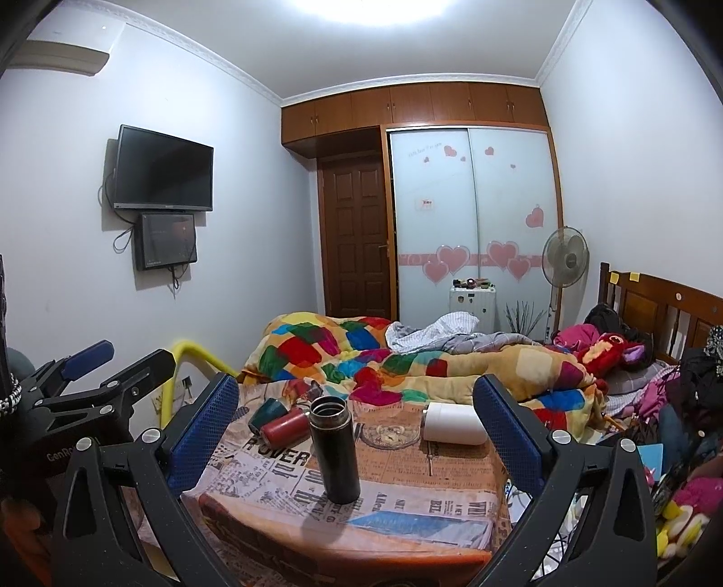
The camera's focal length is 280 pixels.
Quick one: depth of the point at x=356, y=157?
Answer: Measured from the camera, the point at x=356, y=157 is 2.93 m away.
Distance from camera to the point at x=344, y=197: does it exceed 4 m?
Answer: No
Please tell me the depth of the point at x=227, y=144 as seen from the camera.
Answer: The point at x=227, y=144 sits 1.71 m from the camera.
Depth of the green cup near x=266, y=413 from the viewer?
Answer: From the viewpoint of this photo, the green cup near x=266, y=413 is 0.59 m away.
distance from camera to the point at x=421, y=252?
Answer: The point at x=421, y=252 has a depth from the camera of 2.35 m.
Estimate depth: the point at x=450, y=272.
Answer: The depth of the point at x=450, y=272 is 2.30 m.
